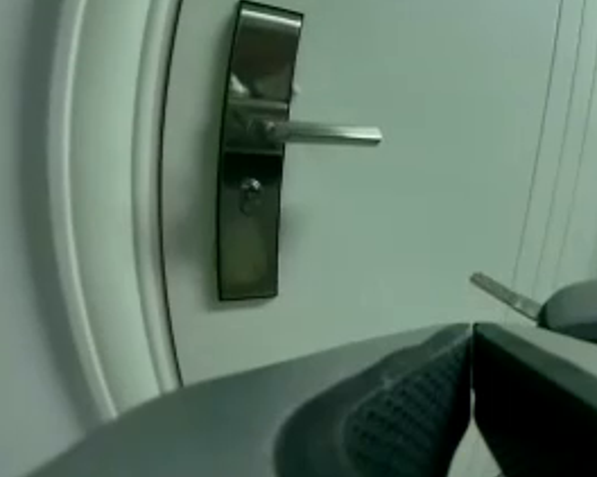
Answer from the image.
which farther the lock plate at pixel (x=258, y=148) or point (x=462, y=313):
Point (x=462, y=313)
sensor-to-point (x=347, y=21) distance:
0.357 m
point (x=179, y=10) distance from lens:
0.329 m
